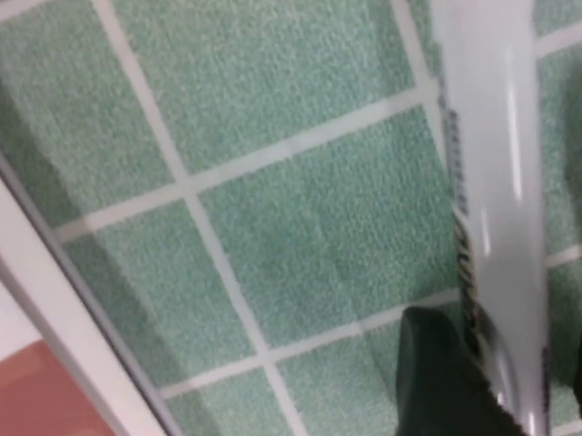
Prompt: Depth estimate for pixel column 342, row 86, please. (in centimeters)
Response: 9.7 centimeters

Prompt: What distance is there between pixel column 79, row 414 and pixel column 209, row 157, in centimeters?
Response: 5.7 centimeters

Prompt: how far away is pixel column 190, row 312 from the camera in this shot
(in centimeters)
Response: 10.9 centimeters

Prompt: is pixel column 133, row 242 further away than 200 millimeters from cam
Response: nope

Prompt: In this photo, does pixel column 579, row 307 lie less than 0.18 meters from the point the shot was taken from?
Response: yep

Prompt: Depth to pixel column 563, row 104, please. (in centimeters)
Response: 9.8 centimeters

